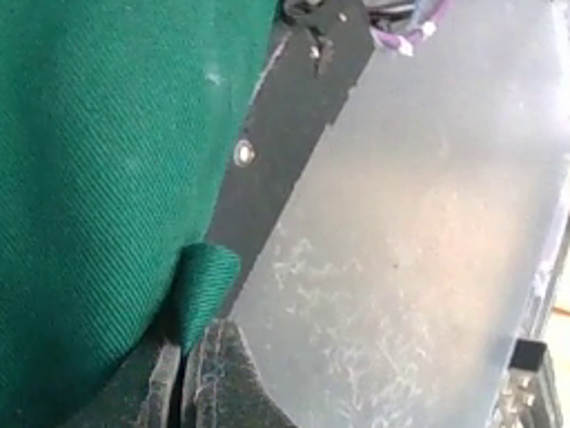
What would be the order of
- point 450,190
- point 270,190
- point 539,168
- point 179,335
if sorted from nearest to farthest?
point 179,335 < point 270,190 < point 450,190 < point 539,168

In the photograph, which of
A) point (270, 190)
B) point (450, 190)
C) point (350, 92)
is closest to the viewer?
point (270, 190)

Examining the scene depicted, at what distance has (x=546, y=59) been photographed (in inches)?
31.50

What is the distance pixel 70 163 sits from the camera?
0.439 ft

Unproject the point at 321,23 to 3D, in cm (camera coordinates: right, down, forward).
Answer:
(1.8, -9.4, 43.8)

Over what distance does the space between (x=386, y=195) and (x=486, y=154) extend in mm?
184

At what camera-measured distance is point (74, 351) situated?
0.444ft

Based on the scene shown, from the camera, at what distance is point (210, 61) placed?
14.7 cm

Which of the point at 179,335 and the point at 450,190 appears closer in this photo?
the point at 179,335

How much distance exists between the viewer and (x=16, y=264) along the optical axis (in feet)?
0.453

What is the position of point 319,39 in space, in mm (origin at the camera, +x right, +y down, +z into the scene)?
(16, -86, 435)

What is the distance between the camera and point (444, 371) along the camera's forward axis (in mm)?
642

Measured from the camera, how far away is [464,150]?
25.00 inches

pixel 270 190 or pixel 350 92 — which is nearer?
pixel 270 190

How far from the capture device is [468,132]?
0.641m

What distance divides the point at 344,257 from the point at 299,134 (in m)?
0.086

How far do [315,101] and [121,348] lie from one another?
0.319 m

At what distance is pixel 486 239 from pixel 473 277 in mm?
37

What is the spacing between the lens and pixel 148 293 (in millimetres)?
136

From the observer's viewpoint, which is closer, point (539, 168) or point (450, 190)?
point (450, 190)

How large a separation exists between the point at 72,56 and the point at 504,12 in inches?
23.71

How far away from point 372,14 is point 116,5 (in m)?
0.369

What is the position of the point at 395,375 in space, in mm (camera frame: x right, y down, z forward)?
(70, 103, 563)
